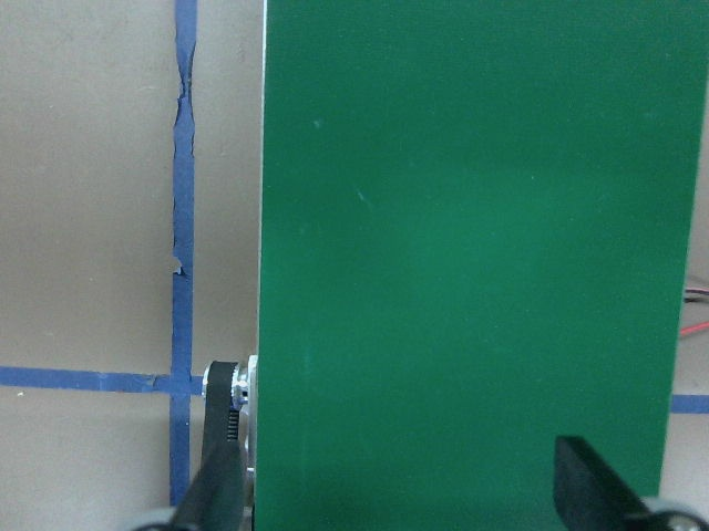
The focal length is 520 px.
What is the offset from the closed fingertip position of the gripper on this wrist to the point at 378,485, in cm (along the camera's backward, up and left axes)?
(-2.8, -2.3, 0.4)

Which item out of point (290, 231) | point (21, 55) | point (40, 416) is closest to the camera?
point (290, 231)

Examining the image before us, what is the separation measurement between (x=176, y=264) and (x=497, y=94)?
0.17 m

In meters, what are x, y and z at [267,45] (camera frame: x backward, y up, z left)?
(-0.167, 0.071, 0.029)

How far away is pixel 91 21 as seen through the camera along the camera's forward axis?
23.6 cm

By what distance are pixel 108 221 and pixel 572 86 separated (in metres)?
0.21

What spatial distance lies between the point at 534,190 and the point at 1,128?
0.24 meters

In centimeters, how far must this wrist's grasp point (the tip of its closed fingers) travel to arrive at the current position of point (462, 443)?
3.8

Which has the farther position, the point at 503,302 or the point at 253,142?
the point at 253,142

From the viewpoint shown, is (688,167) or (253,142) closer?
(688,167)

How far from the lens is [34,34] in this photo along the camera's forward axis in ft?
0.78

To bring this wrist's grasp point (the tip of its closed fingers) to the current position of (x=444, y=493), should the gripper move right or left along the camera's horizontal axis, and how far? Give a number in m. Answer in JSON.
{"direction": "right", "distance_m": 0.021}

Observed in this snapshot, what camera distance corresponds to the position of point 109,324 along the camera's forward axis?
0.25 m

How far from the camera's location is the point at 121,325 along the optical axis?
0.830 feet

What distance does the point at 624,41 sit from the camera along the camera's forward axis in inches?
6.73

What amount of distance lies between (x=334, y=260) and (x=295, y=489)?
8.5 cm

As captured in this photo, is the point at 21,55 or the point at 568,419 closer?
the point at 568,419

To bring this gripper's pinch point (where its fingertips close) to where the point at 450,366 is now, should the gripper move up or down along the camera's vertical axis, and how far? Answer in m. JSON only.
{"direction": "up", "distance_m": 0.022}

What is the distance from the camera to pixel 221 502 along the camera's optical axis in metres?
0.12

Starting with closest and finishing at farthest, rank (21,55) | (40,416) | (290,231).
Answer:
(290,231) → (21,55) → (40,416)

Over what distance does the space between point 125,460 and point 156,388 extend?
4.2 cm

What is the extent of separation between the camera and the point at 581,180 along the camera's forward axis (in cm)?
17.6

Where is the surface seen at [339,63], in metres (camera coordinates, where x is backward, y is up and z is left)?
(-0.169, 0.066, 0.006)

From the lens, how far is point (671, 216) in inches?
6.98

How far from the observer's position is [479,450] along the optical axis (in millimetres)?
187

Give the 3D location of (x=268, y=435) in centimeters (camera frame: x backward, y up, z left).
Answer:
(-18.3, -6.0, 3.1)
